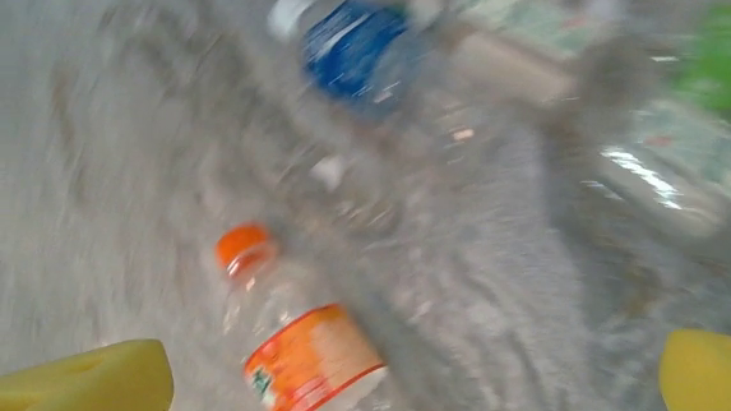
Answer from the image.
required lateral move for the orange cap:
Left
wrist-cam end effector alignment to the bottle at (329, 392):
Left: 3.7 cm, then down: 11.7 cm
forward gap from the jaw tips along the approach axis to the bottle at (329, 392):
9.2 cm
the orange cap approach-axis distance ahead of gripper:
17.0 cm
